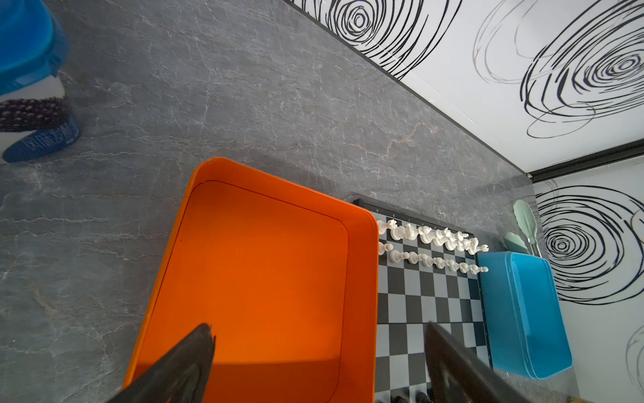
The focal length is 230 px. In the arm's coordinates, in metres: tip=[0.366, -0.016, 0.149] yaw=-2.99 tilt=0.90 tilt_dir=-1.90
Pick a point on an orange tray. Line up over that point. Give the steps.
Orange tray: pixel (362, 279)
Spot straight below the gripper: (242, 306)
Gap right in the image ~ 0.117 m
Gap up in the image ~ 0.022 m
Image right, in the arm's axes = (cos(yaw), sin(yaw)) = (cos(-2.99), sin(-2.99)) = (-0.989, -0.151)
Image up, in the arm's axes = (-sin(yaw), cos(yaw)) = (0.151, -0.989)
Move = gap right * image right + gap up * image up = 0.117 * (-0.989, -0.151) + 0.022 * (0.151, -0.989) = (-0.112, -0.039) m
Target = tip + move = (0.366, -0.016) + (-0.112, -0.039) = (0.254, -0.055) m
Length of the move = sqrt((-0.112)**2 + (-0.039)**2) = 0.119 m
Lined up before the move (within 0.02 m)? 0.119 >= 0.02, so no
